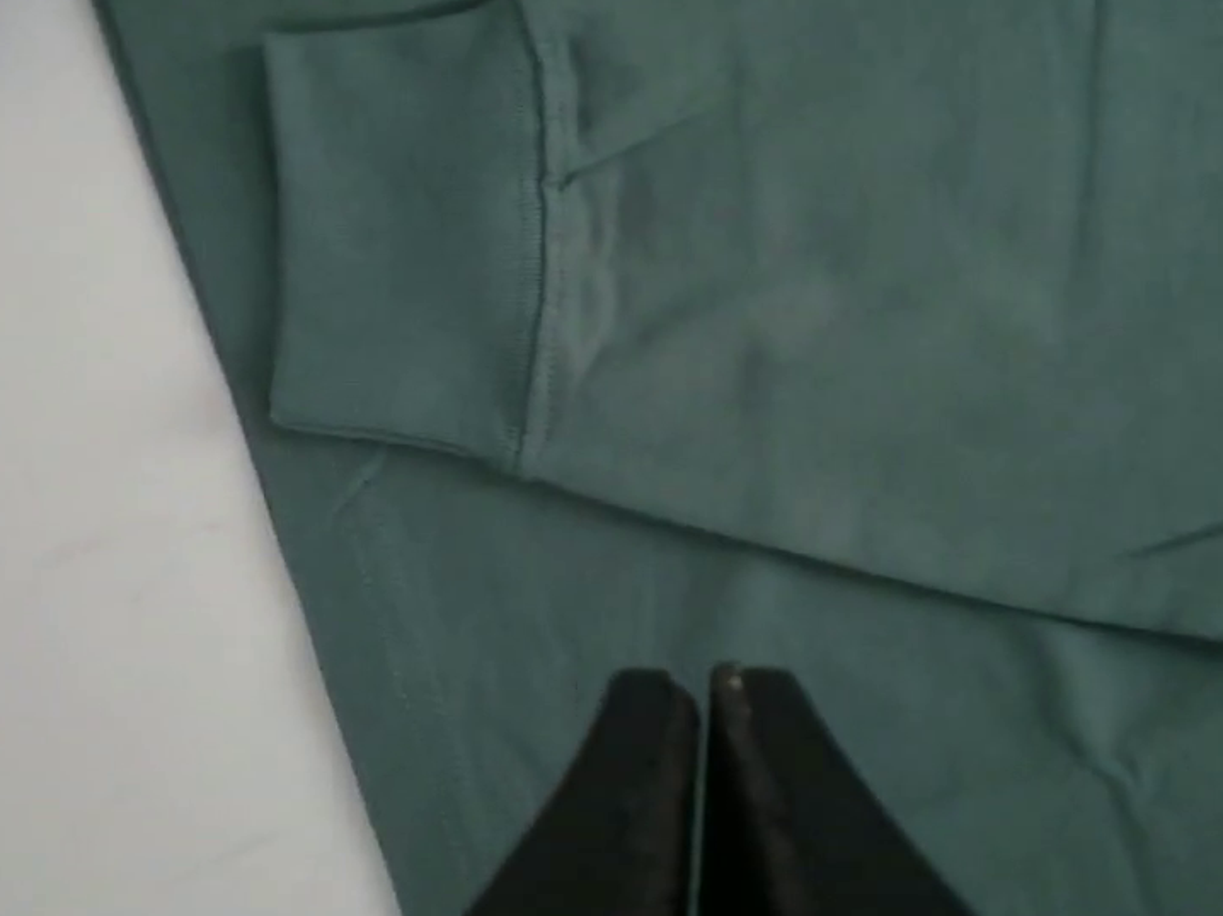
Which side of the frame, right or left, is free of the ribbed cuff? right
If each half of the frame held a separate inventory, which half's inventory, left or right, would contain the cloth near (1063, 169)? right
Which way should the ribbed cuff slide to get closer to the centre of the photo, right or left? right
